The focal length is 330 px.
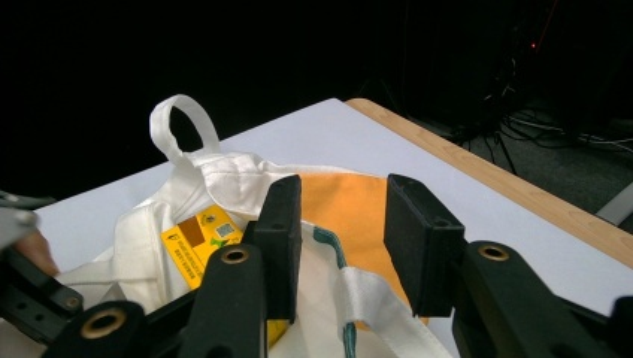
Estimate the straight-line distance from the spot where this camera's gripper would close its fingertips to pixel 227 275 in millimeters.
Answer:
58

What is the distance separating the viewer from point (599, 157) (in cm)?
145.2

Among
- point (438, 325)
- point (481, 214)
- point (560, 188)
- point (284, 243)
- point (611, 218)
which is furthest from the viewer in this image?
point (560, 188)

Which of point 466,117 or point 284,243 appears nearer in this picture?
point 284,243

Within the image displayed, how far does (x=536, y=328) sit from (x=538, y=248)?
308mm

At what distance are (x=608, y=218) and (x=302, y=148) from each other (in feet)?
4.213

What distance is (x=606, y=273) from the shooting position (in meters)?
0.277

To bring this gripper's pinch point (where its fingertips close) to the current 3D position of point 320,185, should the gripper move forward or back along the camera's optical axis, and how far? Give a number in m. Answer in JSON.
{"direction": "forward", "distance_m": 0.126}

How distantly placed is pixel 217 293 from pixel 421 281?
0.155 feet

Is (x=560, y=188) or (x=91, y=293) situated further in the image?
(x=560, y=188)

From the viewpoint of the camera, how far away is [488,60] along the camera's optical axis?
135.9cm

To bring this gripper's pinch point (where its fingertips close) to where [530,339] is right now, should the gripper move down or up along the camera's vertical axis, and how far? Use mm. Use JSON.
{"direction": "down", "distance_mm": 17}

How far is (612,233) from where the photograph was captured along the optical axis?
0.329 m

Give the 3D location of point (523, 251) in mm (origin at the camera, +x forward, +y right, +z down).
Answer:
(298, 192, 67)

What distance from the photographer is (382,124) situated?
50.4cm

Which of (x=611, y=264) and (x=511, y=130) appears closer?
(x=611, y=264)

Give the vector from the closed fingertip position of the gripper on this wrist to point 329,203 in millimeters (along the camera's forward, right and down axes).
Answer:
(127, 1, 12)

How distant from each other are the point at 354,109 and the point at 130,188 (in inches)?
13.09

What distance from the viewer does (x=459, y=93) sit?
1505mm

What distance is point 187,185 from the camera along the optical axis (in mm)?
313

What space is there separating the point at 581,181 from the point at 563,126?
1.014ft

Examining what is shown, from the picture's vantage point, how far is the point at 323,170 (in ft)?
0.796

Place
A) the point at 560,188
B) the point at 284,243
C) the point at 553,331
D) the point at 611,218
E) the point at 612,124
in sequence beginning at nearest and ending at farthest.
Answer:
the point at 553,331 < the point at 284,243 < the point at 611,218 < the point at 560,188 < the point at 612,124

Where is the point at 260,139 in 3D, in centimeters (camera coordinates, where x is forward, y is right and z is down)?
(46.0, -7.8, -5.6)

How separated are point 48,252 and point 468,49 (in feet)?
5.108

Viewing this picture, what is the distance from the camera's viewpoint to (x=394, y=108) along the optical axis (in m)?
1.507

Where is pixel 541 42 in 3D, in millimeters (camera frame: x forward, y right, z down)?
(1628, 1139, -690)
